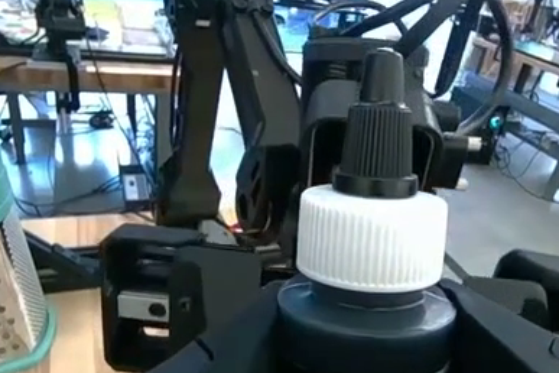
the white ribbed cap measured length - 2.7 cm.
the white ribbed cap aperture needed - 1.6 cm.
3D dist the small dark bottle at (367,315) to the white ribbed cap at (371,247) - 1.2 cm.
